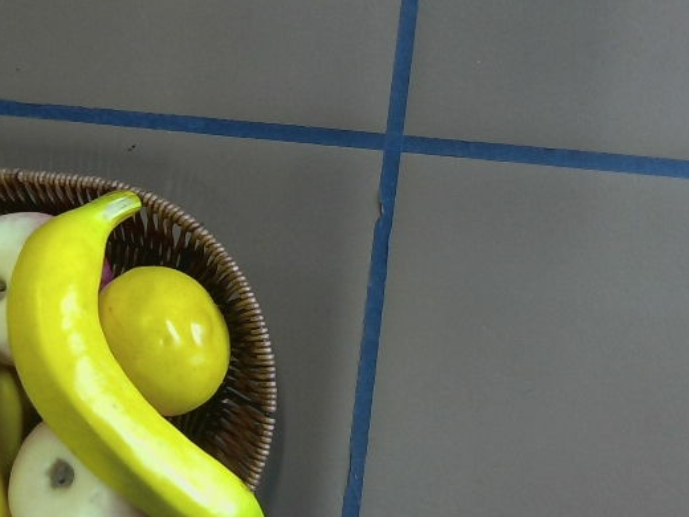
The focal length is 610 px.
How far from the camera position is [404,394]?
14.15 inches

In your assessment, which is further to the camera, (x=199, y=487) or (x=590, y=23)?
(x=590, y=23)

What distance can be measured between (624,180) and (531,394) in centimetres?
13.1

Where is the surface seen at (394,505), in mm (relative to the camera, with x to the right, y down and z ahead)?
(29, 143, 360)

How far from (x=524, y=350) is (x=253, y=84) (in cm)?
22.2

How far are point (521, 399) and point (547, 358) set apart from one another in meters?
0.028

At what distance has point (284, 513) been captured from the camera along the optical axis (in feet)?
1.194

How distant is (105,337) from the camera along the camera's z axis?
28.0 cm

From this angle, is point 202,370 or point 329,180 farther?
point 329,180

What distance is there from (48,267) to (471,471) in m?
0.251

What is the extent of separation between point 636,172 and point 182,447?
0.920 feet

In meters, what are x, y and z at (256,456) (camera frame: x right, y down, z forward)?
(-0.046, 0.103, 0.321)

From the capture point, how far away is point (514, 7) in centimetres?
35.1

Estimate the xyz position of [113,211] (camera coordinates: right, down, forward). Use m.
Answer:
(-0.116, -0.024, 0.303)

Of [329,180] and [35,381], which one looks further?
[329,180]

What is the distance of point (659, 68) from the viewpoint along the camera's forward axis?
1.132 feet

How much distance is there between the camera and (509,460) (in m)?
0.355

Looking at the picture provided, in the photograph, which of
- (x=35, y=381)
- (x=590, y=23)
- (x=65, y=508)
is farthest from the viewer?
(x=590, y=23)

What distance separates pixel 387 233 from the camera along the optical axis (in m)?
0.359

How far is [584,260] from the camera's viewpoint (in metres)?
0.350

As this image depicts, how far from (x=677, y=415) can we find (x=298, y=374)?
0.213 metres

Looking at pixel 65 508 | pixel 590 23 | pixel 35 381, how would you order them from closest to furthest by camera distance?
pixel 35 381
pixel 65 508
pixel 590 23

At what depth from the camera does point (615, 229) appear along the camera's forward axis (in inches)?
13.70
